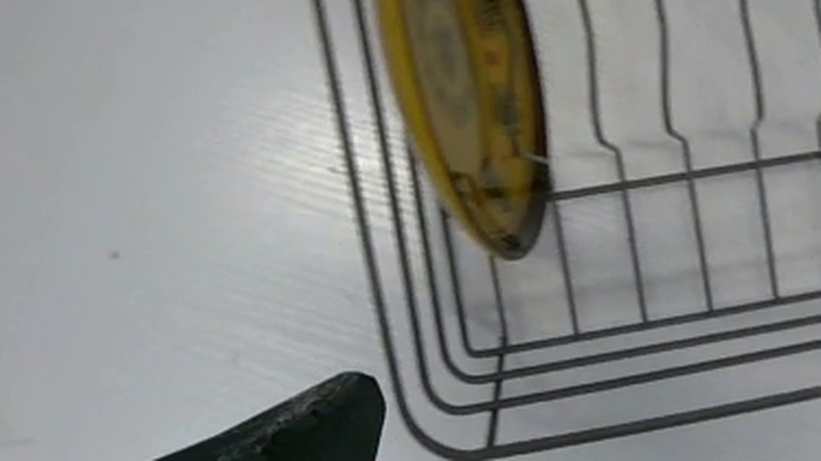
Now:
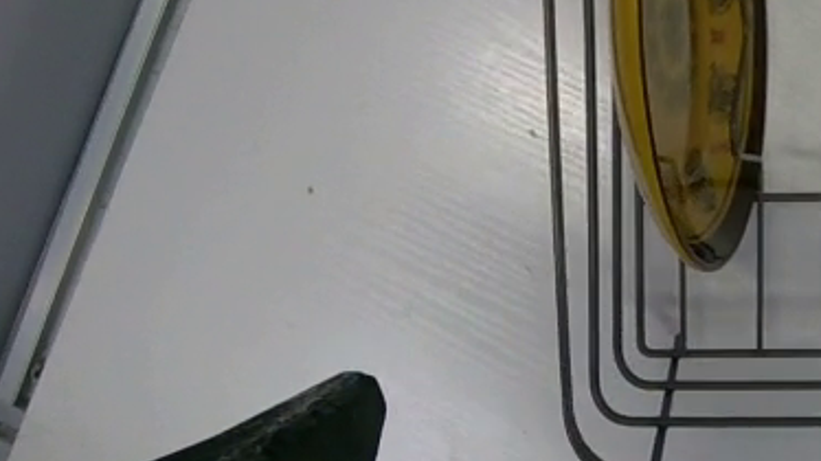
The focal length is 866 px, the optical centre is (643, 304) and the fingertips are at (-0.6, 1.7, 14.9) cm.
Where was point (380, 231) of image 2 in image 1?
[193, 285]
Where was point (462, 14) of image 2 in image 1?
[244, 68]
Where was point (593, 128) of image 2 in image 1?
[388, 156]
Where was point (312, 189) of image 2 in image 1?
[116, 255]
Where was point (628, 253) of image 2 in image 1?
[442, 268]
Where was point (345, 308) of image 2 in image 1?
[168, 365]
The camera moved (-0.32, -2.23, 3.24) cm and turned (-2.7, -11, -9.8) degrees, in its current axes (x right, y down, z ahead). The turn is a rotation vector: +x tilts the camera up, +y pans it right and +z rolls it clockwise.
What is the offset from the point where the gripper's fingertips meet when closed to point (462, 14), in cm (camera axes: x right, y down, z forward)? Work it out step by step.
In image 1: (244, 68)
Lens distortion: small, but the parallax is too slight for a reliable depth
Depth ≈ 34.7 cm
Right of the camera = (x − centre x) × depth / focal length = (462 − 643) × 34.7 / 866 = -7.3 cm
Down from the camera = (y − centre y) × depth / focal length = (14 − 304) × 34.7 / 866 = -11.6 cm
Offset = (right, down, depth) − fingertips = (-7.3, -11.6, 34.7) − (-0.6, 1.7, 14.9) = (-6.7, -13.3, 19.8) cm
Would closing now pinch that exact spot? no
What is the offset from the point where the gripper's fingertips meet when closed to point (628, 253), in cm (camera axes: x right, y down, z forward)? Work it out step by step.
In image 1: (442, 268)
Lens distortion: small
Corrected for the turn = (442, 268) rotated by (2.7, 11, 9.8) degrees = (623, 209)
Parallax in y = 209 − 253 = -44 px
Pixels from centre = 209 − 304 = -95 px
Depth = (focal length × move down − pixels from centre × move ahead) / parallax = (866 × (-2.23) − (-95) × 3.24) / (-44) = (-1931.18 − (-307.8)) / (-44) = -1623.38 / (-44) = 36.9 cm
Right of the camera = (x − centre x) × depth / focal length = (628 − 643) × 36.9 / 866 = -0.6 cm
Down from the camera = (y − centre y) × depth / focal length = (253 − 304) × 36.9 / 866 = -2.2 cm
Offset = (right, down, depth) − fingertips = (-0.6, -2.2, 36.9) − (-0.6, 1.7, 14.9) = (0.0, -3.9, 22.0) cm
Would closing now pinch that exact spot? no
